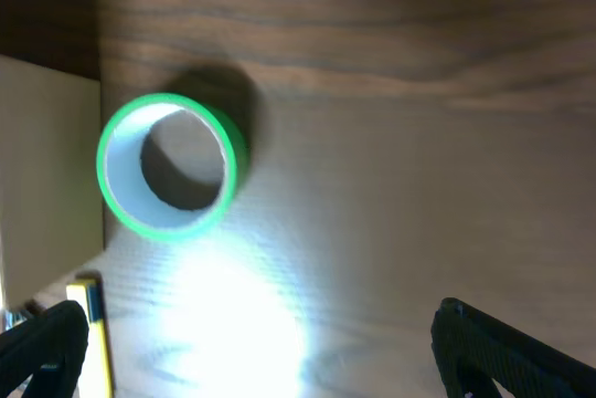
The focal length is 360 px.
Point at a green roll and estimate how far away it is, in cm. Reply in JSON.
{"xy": [165, 222], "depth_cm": 24.4}
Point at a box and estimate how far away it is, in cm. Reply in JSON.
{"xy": [6, 200], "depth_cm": 18.5}
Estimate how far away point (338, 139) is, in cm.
25.0
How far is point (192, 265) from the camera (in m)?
0.283
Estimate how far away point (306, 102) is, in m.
0.249
